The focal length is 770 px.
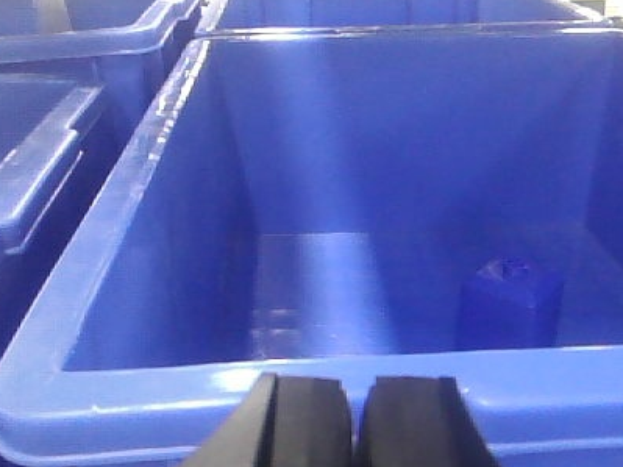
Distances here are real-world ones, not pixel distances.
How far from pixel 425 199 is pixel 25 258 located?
0.399 meters

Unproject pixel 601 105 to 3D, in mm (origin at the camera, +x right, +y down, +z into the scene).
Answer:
(237, -104, 626)

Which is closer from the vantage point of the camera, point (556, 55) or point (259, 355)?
point (259, 355)

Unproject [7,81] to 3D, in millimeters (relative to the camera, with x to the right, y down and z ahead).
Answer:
(-192, -96, 498)

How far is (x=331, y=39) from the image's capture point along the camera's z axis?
0.609m

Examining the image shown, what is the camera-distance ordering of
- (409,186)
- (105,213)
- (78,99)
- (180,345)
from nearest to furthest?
1. (105,213)
2. (180,345)
3. (78,99)
4. (409,186)

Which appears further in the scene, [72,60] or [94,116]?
[72,60]

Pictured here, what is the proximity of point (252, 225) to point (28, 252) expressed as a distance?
0.337 meters

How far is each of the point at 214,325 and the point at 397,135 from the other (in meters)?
0.247

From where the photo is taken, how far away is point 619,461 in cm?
19.9

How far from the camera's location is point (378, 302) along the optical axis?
0.558 metres

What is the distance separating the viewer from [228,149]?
612 millimetres

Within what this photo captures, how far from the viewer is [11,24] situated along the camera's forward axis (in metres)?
0.821

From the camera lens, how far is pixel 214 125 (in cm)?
55.3

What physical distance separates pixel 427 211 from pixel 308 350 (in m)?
0.210

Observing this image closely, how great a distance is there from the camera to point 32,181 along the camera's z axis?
340 millimetres

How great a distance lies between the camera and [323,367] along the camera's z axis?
19.2 cm

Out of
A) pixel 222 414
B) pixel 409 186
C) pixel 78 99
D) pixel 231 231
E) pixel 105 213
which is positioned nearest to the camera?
pixel 222 414

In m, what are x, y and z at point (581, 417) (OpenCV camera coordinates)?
(0.067, 0.046, 0.190)

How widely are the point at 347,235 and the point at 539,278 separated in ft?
0.841

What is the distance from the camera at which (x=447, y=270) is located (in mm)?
603

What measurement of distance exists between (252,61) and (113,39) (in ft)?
0.439
